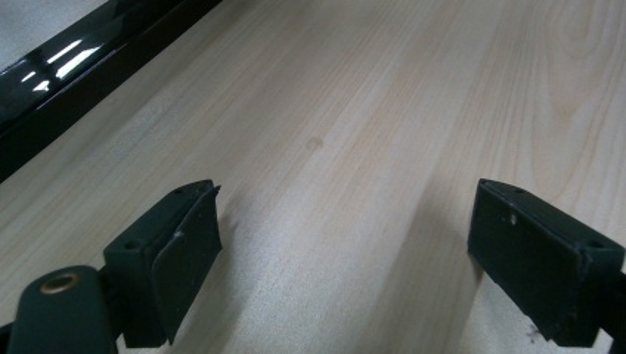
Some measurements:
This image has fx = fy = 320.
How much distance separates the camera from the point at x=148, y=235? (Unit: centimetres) 6 centimeters
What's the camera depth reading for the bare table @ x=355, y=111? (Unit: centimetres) 13 centimeters
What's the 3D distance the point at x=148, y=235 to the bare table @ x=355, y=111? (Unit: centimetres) 9 centimeters
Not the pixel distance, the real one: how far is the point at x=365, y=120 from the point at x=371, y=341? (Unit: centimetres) 8 centimeters
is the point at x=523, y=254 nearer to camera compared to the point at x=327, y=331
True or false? true
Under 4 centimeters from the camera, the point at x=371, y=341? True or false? false
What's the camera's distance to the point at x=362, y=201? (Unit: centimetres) 11 centimeters
